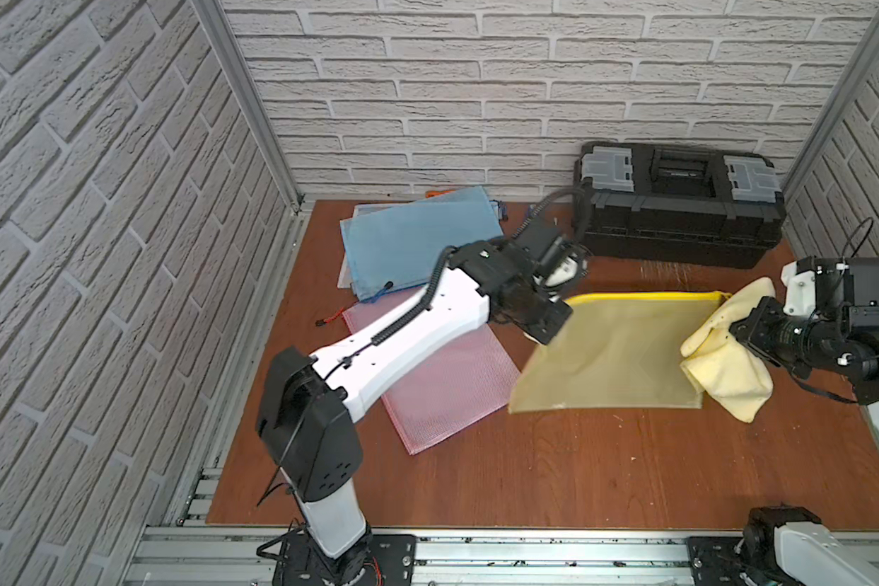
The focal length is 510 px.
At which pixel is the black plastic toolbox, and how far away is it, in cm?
(689, 204), 99.0 cm
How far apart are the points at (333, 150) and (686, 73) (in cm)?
78.0
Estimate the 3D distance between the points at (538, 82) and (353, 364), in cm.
74.7
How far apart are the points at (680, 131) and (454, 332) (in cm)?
81.1
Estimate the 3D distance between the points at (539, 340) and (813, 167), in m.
0.834
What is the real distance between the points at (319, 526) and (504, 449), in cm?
35.4
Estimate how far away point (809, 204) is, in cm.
117.6
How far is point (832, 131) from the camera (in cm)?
107.4
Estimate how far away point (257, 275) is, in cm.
110.6
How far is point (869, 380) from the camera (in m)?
0.472
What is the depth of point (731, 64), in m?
1.002
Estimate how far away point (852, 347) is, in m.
0.481
